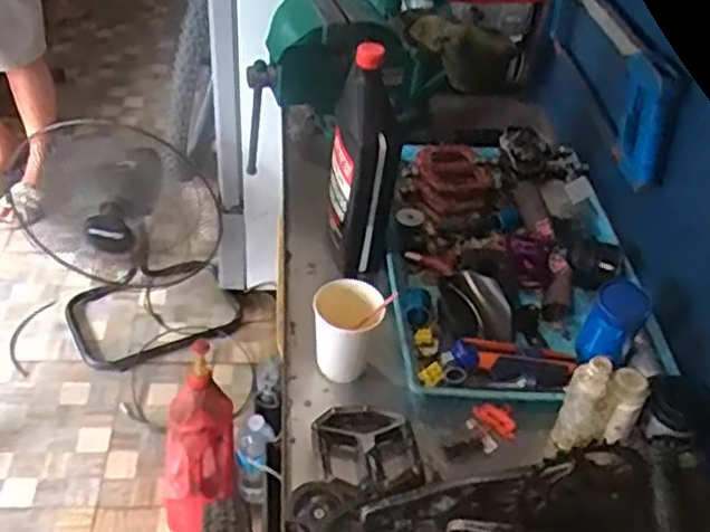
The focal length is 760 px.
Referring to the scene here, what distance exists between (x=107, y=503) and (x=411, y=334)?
113.4 centimetres

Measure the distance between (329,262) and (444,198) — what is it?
19.9 cm

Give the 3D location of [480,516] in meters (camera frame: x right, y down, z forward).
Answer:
(0.112, 0.223, 0.673)

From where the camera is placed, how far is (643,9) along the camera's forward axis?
34.01 inches

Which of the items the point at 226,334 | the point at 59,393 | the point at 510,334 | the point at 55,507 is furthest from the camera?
the point at 226,334

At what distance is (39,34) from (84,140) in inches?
12.88

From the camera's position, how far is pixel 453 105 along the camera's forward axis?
4.006 ft

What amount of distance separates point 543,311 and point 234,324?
133.6cm

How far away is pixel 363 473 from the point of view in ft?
2.369

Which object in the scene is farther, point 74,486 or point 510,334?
point 74,486

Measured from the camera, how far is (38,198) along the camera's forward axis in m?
2.270

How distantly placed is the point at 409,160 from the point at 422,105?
0.139 m

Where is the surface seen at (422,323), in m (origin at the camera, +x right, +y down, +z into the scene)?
(0.076, 0.065, 0.858)

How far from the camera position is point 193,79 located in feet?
6.765

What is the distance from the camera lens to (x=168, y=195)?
7.137 ft

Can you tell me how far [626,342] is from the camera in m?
0.794

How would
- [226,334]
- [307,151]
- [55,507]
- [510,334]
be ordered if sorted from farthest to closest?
[226,334] > [55,507] > [307,151] > [510,334]

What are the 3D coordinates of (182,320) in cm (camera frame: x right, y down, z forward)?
(-49.1, 15.4, 215.7)

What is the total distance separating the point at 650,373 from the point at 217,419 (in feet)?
3.295

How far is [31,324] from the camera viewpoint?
6.703ft

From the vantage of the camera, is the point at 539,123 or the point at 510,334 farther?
the point at 539,123

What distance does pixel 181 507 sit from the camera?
1565 millimetres

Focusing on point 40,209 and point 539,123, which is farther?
point 40,209
